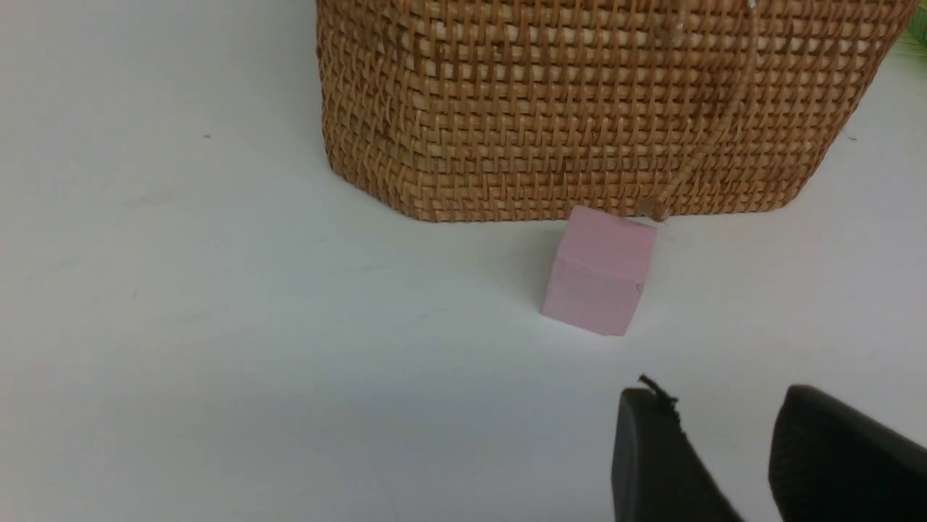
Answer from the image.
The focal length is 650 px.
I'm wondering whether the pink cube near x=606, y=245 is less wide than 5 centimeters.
Yep.
